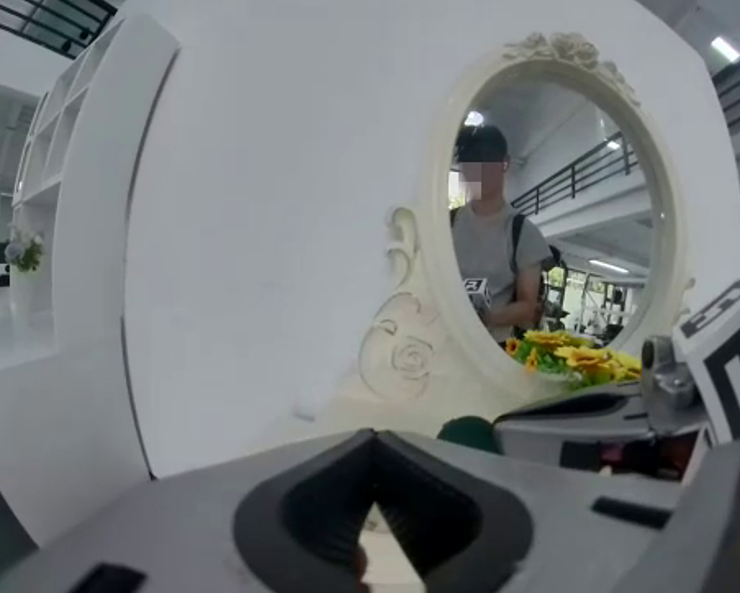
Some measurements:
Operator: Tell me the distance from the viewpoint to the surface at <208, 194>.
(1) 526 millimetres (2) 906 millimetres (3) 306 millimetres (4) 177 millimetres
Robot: 1
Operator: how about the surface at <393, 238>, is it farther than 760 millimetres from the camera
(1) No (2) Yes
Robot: 1
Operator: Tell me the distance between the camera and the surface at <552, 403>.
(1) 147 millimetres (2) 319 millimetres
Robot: 1
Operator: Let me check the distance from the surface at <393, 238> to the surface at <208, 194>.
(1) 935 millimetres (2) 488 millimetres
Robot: 2
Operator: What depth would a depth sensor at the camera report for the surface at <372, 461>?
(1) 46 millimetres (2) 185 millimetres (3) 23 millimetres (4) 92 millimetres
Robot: 4
